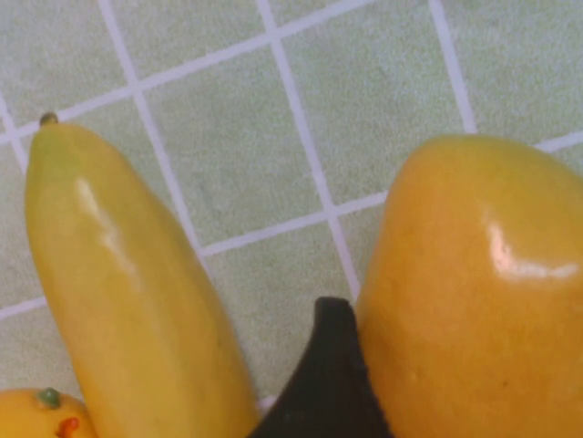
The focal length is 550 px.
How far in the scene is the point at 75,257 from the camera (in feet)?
0.415

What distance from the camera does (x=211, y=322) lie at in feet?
0.442

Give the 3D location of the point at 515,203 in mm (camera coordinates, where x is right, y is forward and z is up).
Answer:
(39, 95, 4)

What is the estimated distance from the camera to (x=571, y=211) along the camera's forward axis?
0.095 m

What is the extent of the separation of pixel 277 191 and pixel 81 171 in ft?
0.160

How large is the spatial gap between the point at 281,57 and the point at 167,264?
5.9 cm

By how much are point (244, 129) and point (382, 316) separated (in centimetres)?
6.5

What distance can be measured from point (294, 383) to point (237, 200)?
0.078 meters

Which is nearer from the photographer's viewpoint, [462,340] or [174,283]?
[462,340]

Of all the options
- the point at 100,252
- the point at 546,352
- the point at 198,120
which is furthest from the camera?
the point at 198,120

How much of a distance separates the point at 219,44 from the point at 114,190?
0.152 ft

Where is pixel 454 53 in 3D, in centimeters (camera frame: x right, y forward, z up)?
(4.0, 13.2, 4.1)

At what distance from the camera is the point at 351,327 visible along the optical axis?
0.097 meters

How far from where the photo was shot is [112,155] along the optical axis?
137mm

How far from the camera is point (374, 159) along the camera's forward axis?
0.140m

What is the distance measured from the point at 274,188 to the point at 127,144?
43mm

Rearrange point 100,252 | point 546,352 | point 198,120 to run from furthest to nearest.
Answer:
point 198,120
point 100,252
point 546,352

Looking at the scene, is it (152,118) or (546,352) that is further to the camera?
(152,118)

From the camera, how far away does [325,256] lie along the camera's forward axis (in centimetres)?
14.8

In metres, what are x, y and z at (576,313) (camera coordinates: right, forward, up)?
(0.046, 0.089, -0.014)

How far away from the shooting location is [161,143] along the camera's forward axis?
15.0 cm

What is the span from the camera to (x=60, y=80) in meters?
0.156

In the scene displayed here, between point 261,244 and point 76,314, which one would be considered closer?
point 76,314
